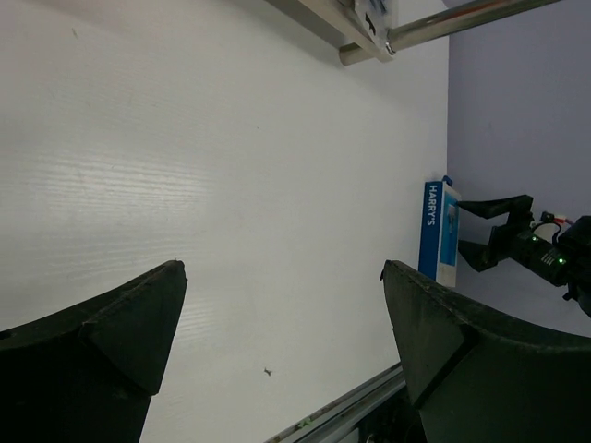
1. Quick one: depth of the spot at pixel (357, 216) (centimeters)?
49.3 cm or so.
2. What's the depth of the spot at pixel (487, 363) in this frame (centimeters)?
It's 6.9 cm away.
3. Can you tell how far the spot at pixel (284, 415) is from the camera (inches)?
Close to 15.2 in.
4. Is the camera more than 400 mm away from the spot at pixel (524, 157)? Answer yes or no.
Yes
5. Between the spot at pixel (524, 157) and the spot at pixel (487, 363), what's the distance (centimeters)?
About 79.1 cm.
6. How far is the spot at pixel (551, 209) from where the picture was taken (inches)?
About 27.0 in.
